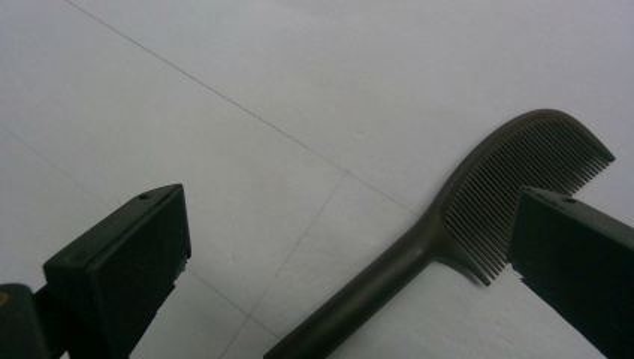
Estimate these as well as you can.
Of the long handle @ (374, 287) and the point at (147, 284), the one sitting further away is the long handle @ (374, 287).
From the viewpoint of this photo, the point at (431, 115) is 188 mm away.
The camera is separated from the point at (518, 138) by 175 mm.
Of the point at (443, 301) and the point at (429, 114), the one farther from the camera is the point at (429, 114).
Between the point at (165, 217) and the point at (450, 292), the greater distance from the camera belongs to the point at (450, 292).
